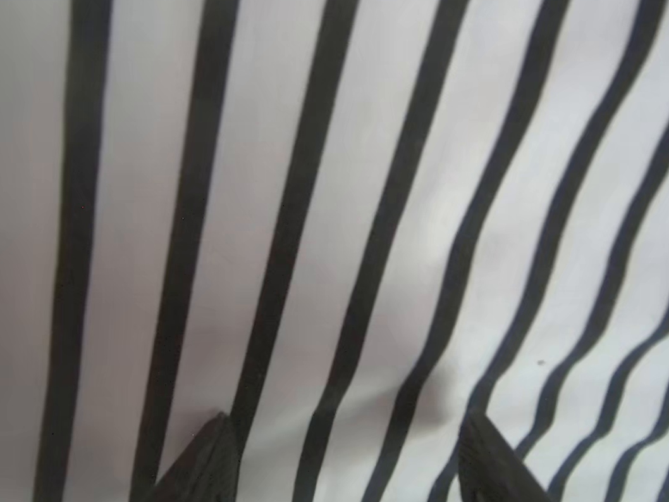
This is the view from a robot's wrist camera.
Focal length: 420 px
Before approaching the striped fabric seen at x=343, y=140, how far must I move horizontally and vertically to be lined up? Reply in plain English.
Aiming the tool tip at the striped fabric without moving forward requires 0.2 cm to the right and 6.3 cm up.
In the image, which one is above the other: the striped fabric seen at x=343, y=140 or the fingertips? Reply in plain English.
The striped fabric seen at x=343, y=140 appears above the fingertips in the image.
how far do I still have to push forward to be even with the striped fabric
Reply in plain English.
The approach-axis offset between the TCP and the striped fabric is 1.4 cm.
